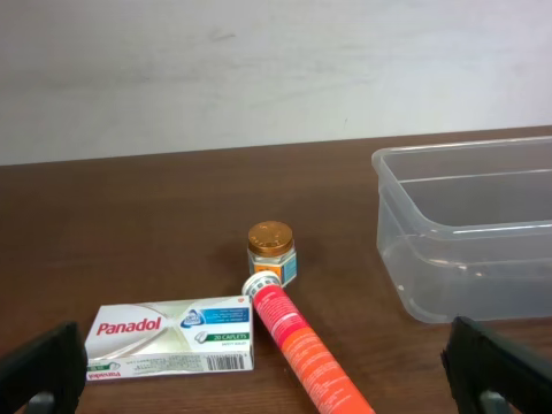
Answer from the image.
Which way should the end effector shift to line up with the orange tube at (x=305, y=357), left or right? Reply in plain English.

For alignment with the orange tube at (x=305, y=357), the direction of travel is right.

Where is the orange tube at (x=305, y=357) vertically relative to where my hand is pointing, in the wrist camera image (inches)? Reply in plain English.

Measured in the wrist cam image, the orange tube at (x=305, y=357)'s vertical distance from the end effector's aim line is 4.9 inches down.

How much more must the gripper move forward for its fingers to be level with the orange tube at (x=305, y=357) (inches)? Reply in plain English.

Measured along the approach axis, the fingertips are short of the orange tube at (x=305, y=357) by 4.2 inches.

